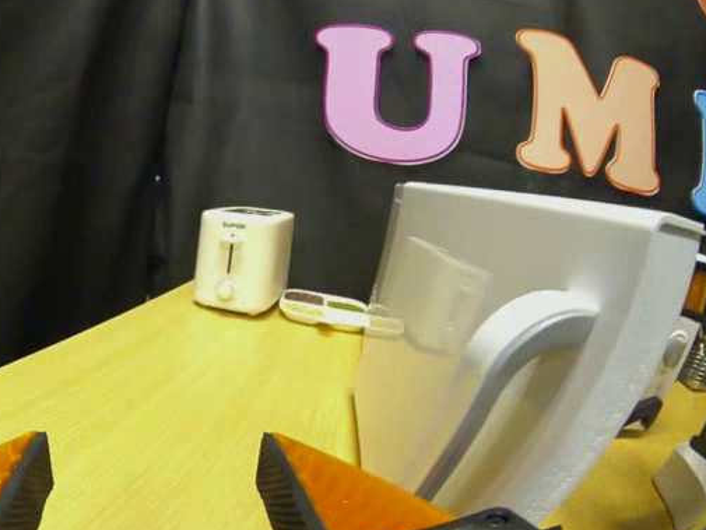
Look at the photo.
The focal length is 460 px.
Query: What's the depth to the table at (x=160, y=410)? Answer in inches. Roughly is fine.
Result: About 12 inches.
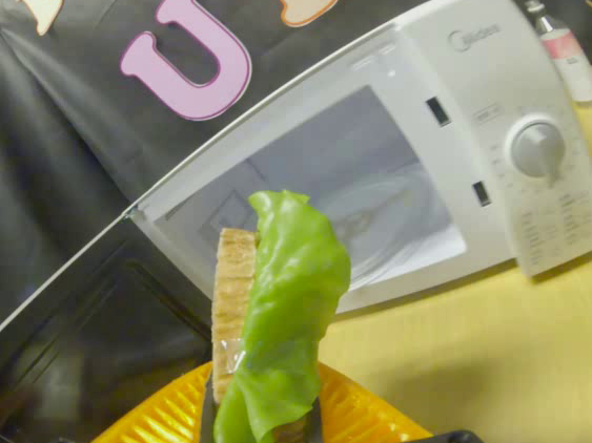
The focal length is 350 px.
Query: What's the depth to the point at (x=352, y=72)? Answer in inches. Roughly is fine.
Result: About 8 inches.
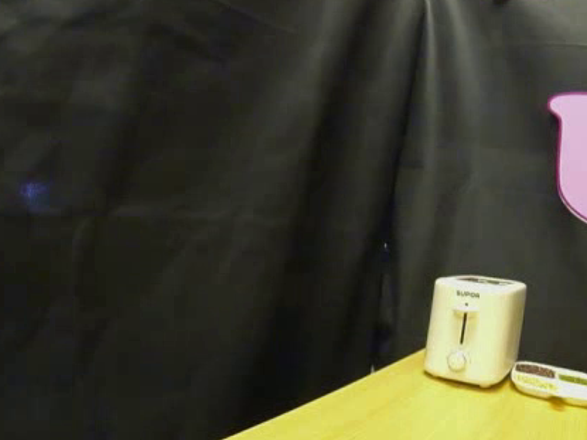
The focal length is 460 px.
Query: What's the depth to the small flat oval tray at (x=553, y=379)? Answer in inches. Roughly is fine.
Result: About 21 inches.
